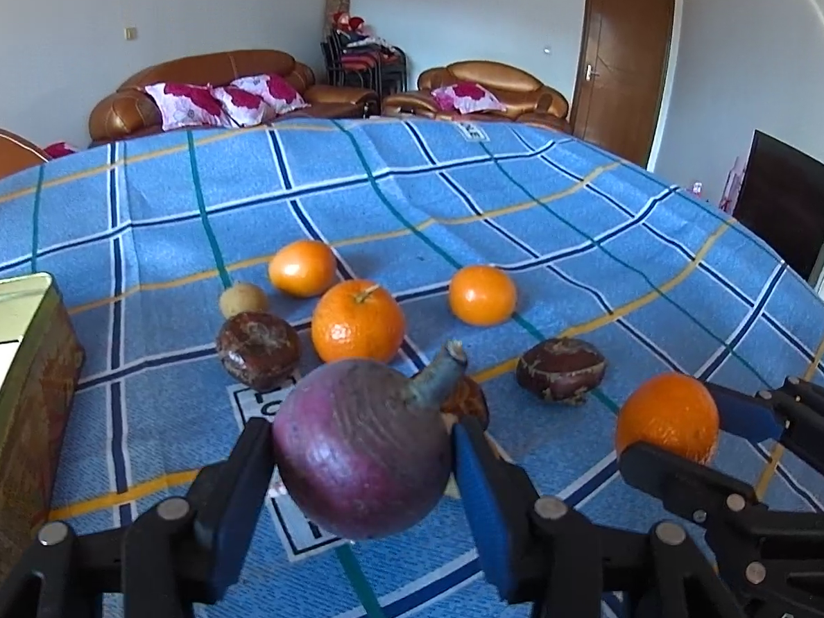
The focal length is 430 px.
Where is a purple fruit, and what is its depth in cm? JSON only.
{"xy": [363, 449], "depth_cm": 9.6}
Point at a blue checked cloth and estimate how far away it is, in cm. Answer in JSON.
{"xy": [512, 206], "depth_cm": 38.5}
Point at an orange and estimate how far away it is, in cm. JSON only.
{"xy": [666, 415], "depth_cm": 11.9}
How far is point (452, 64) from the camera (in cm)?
329.6
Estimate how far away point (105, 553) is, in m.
0.064
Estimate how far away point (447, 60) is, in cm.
356.0
